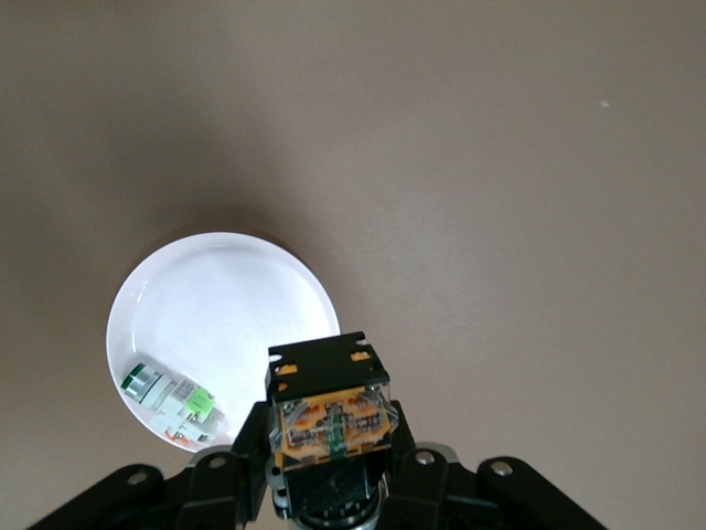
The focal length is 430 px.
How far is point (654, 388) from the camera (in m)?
0.382
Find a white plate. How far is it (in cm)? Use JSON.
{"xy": [221, 304], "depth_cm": 34.9}
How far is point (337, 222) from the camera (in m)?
0.349
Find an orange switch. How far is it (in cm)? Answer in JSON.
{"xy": [331, 414], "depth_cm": 12.4}
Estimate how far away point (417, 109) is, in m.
0.341
